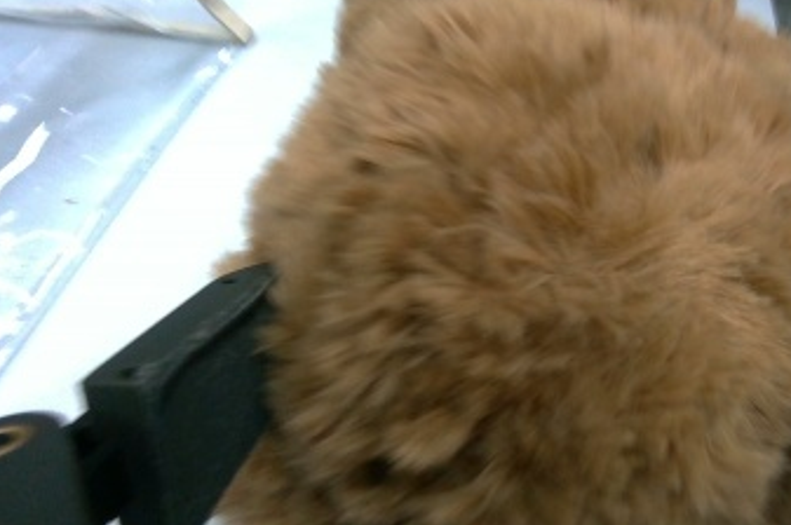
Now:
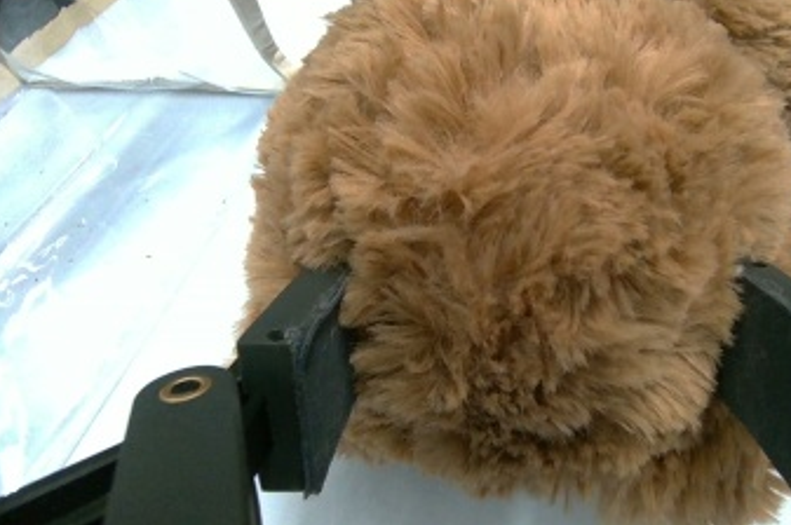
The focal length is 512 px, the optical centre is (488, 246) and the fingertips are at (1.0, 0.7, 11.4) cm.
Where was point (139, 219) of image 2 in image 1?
[58, 161]
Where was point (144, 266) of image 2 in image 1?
[65, 210]
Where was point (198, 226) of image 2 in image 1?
[125, 172]
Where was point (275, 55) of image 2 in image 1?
out of view
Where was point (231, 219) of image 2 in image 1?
[161, 166]
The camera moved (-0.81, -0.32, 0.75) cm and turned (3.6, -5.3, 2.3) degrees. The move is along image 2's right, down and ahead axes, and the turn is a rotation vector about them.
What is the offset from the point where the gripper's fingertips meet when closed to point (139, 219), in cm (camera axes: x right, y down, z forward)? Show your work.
Same point in image 1: (58, 161)
Lens distortion: small
With the camera's turn undone = (58, 161) rotated by (-3.6, 5.3, -2.3) degrees = (134, 213)
Parallax in y = 213 - 219 = -6 px, too small to triangulate
Depth by eye: about 24.9 cm
Right of the camera: about -17.2 cm
Down from the camera: about -1.3 cm
From the fingertips = (right, down, depth) - fingertips = (-17.2, -1.3, 24.9) - (1.0, 0.7, 11.4) = (-18.2, -2.0, 13.5) cm
Between the fingers? no
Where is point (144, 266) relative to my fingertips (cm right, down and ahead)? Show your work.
Same point in image 1: (65, 210)
Lens distortion: small
With the camera's turn undone = (65, 210) rotated by (-3.6, 5.3, -2.3) degrees = (139, 258)
Parallax in y = 258 - 266 = -8 px, too small to triangulate
Depth by eye: about 23.1 cm
Right of the camera: about -15.7 cm
Down from the camera: about 0.9 cm
From the fingertips = (right, down, depth) - fingertips = (-15.7, 0.9, 23.1) - (1.0, 0.7, 11.4) = (-16.7, 0.2, 11.7) cm
Between the fingers? no
